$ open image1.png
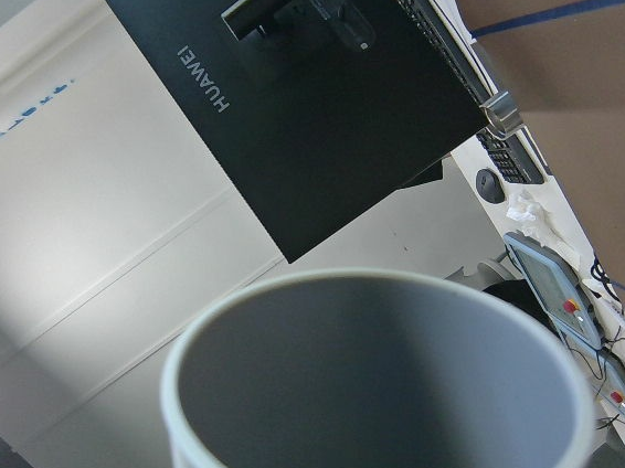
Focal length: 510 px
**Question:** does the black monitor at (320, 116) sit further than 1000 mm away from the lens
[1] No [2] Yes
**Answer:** [1] No

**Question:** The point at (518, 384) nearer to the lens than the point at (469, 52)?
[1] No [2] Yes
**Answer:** [2] Yes

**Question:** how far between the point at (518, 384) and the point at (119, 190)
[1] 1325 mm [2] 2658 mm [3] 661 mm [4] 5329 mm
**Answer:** [2] 2658 mm

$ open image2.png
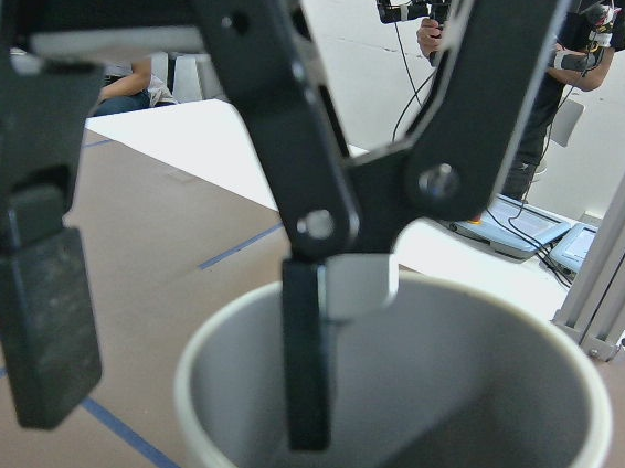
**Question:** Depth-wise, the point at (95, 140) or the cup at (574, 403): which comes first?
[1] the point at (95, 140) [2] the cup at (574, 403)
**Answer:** [2] the cup at (574, 403)

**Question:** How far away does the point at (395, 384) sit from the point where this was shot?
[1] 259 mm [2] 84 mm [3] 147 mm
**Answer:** [3] 147 mm

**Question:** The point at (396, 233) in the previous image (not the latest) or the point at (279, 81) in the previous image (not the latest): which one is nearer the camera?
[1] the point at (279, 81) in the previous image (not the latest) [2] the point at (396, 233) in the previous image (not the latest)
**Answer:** [1] the point at (279, 81) in the previous image (not the latest)

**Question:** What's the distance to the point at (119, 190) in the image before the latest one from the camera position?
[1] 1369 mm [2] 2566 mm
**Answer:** [2] 2566 mm

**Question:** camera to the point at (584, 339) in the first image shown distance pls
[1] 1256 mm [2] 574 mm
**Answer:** [1] 1256 mm

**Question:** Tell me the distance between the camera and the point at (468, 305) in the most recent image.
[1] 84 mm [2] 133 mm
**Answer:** [2] 133 mm

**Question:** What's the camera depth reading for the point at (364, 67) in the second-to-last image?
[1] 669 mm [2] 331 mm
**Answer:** [1] 669 mm

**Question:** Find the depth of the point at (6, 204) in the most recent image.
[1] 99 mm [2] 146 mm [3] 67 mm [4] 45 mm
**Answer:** [1] 99 mm

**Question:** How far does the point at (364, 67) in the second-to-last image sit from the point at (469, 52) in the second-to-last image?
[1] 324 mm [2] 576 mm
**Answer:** [1] 324 mm

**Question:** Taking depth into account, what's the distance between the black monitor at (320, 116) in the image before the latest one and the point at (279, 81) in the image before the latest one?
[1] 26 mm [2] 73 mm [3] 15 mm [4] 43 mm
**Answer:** [2] 73 mm

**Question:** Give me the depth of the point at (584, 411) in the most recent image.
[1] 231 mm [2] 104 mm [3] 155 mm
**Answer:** [2] 104 mm

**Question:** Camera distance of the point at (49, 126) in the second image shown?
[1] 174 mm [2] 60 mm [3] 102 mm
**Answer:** [3] 102 mm

